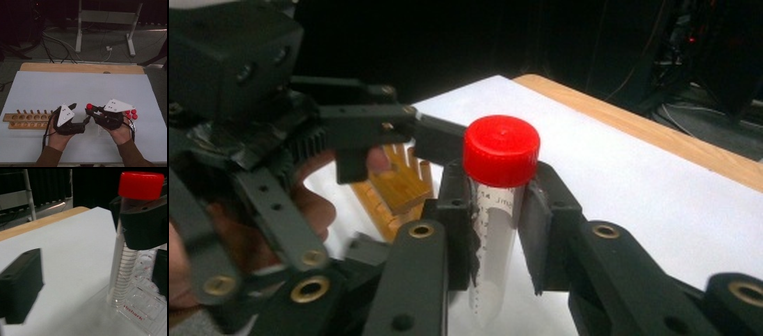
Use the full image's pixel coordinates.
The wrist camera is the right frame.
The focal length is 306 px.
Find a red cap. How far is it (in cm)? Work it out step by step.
Pixel: (501, 152)
Endpoints: (463, 150), (538, 150)
Span in pixels = 538 - 463 = 75 px
Physical span: about 1.7 cm
Distance from the camera = focal length * physical span / span in pixels = 306 * 1.7 / 75 = 6.9 cm
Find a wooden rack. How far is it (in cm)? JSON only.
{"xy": [396, 187], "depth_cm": 24.4}
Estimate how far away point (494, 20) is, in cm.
135.2
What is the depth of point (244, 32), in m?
0.12
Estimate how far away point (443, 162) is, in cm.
16.9
